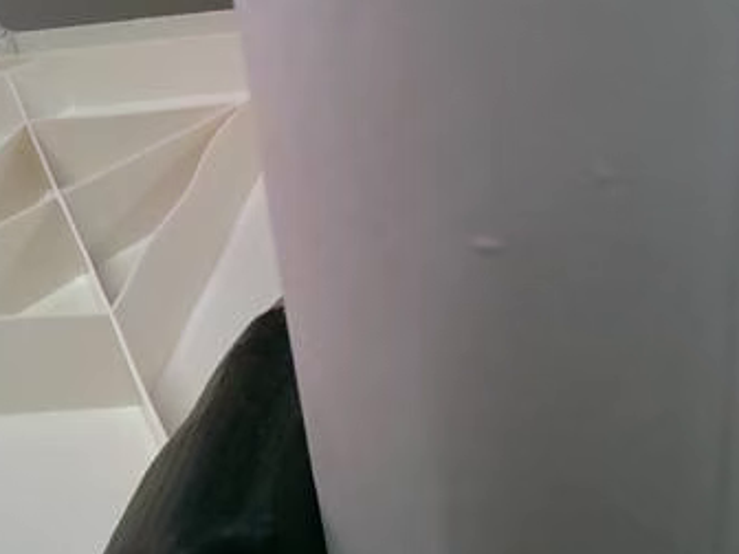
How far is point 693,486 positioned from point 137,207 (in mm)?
311

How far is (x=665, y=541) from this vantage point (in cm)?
5.5

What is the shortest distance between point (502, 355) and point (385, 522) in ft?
0.049

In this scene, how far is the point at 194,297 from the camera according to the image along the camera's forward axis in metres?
0.288

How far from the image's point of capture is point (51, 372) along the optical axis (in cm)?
25.3

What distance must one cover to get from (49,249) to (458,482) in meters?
0.292

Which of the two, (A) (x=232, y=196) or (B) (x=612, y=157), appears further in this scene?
(A) (x=232, y=196)

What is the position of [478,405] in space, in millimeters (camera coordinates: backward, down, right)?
(-54, 8, 7)

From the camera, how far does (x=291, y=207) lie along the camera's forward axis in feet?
0.194

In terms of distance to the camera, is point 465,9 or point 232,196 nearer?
point 465,9

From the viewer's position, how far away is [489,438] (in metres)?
0.055

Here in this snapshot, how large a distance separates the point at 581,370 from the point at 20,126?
0.392 meters

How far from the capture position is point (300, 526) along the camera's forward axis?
6.2 cm

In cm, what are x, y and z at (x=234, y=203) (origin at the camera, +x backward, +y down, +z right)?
(-34.3, -2.8, -5.1)

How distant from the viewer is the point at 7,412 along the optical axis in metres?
0.262

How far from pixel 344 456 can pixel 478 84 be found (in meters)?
0.026

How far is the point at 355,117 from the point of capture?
0.056 meters

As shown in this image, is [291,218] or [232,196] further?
[232,196]

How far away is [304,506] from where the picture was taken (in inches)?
2.48

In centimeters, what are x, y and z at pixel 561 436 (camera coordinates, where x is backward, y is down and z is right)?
(-5.4, 1.0, 1.2)
